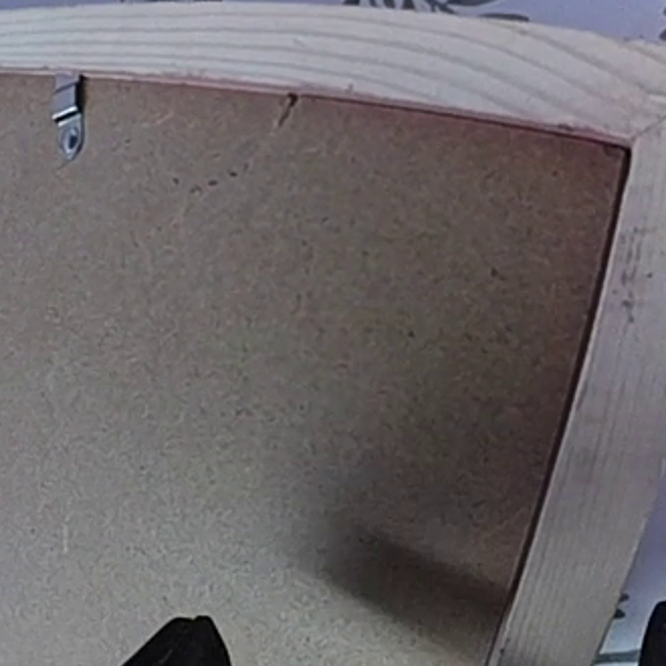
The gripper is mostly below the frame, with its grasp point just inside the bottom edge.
Q: Relative to my gripper, is the metal clip at (67,93) on the left or the right? Answer in a sentence.
A: Compared with the jaws, the metal clip at (67,93) is off to the left.
Q: would 5 centimeters of forward travel leave the gripper short of the metal clip at (67,93)
A: yes
Q: up or down in the cam view to aim at the metal clip at (67,93)
Answer in a sentence.
A: To face the metal clip at (67,93) head-on, the arm should shift in its camera frame up.
